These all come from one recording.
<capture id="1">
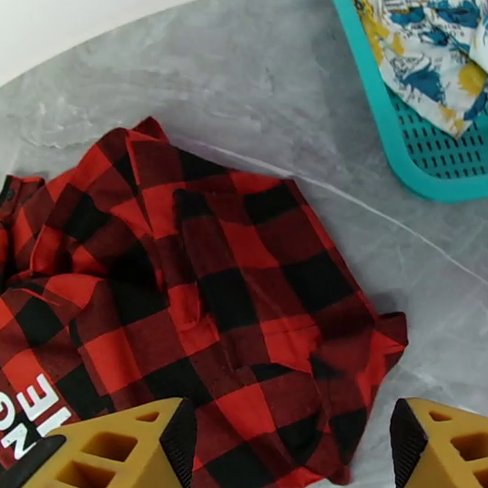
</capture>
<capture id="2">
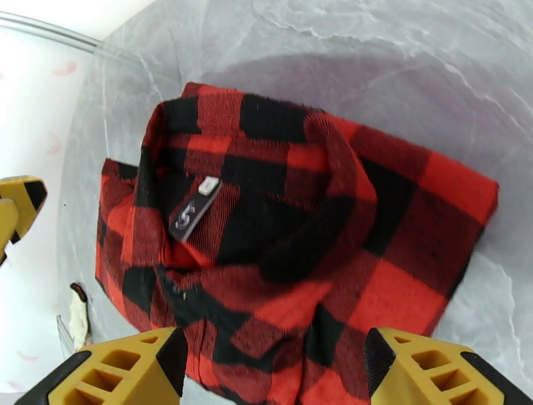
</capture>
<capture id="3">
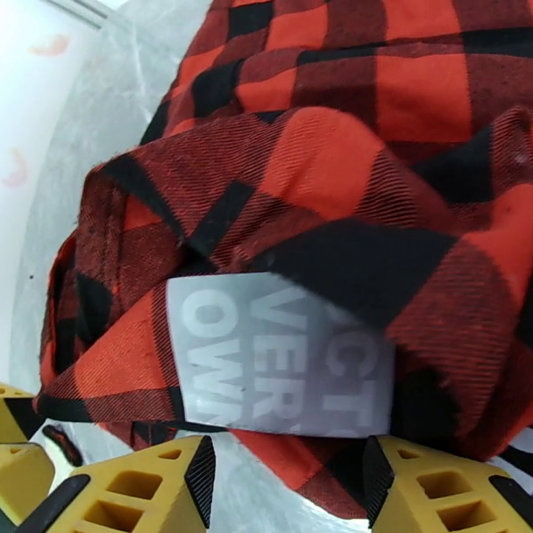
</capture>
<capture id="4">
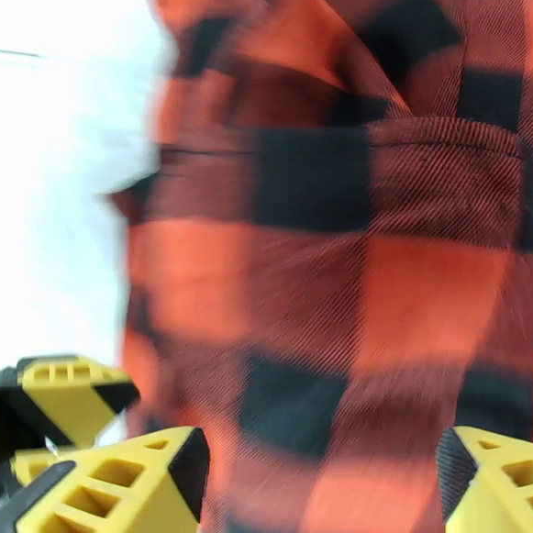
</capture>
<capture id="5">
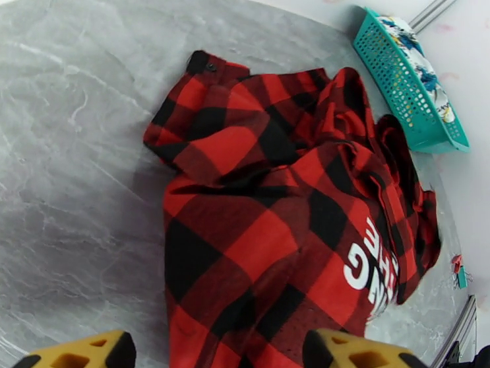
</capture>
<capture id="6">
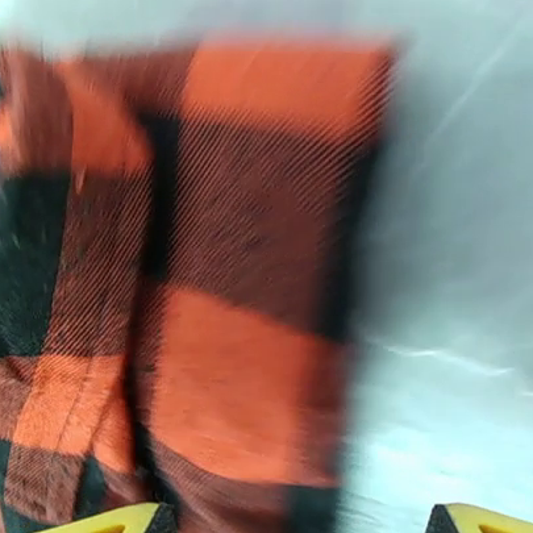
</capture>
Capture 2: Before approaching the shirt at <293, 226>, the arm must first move 6 mm right and 22 mm up.
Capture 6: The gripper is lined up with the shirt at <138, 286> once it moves 41 mm left and 17 mm up.
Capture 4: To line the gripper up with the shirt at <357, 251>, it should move 9 mm right and 32 mm up.
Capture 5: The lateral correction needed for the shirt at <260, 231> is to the right.
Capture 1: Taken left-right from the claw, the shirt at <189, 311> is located 73 mm left.
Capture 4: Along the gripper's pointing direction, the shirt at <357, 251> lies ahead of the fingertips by 48 mm.
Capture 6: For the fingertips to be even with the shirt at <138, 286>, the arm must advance 57 mm.
